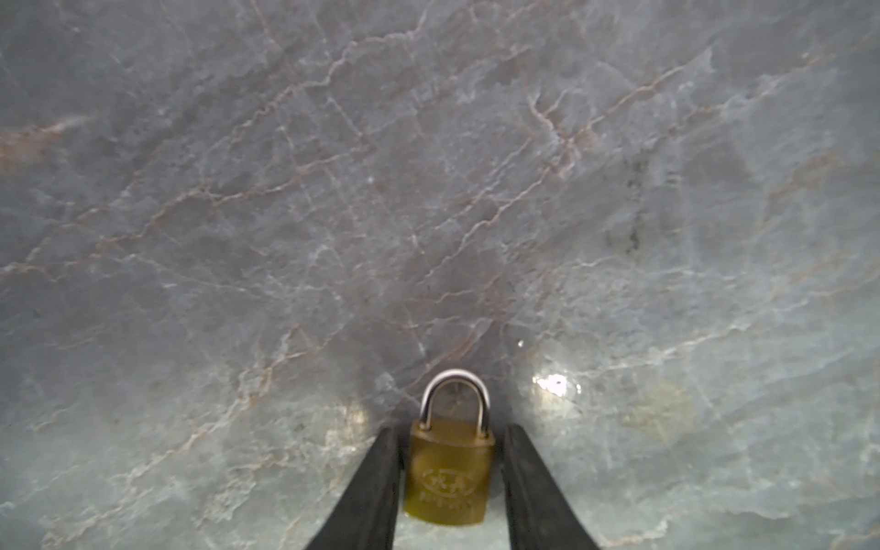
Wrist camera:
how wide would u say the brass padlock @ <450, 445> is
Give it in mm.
25 millimetres.
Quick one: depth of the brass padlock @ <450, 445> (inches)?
3.5 inches.
